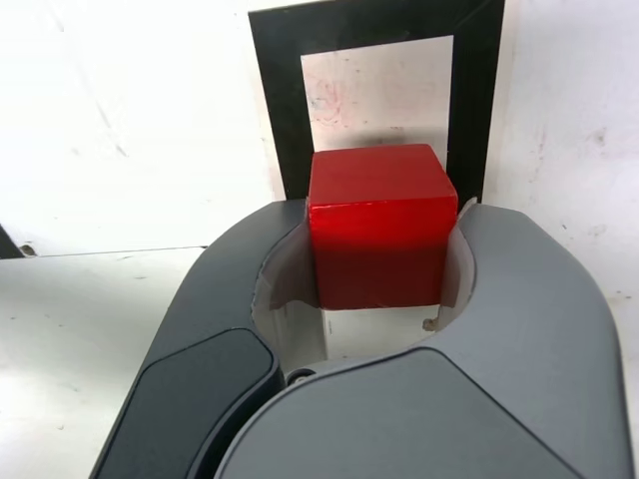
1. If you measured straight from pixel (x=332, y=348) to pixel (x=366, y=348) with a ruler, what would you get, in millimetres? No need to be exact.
23mm
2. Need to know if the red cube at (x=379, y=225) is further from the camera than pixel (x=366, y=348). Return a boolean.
False
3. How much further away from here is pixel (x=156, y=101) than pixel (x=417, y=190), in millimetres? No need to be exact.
70mm
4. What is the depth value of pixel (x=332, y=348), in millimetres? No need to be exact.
267mm
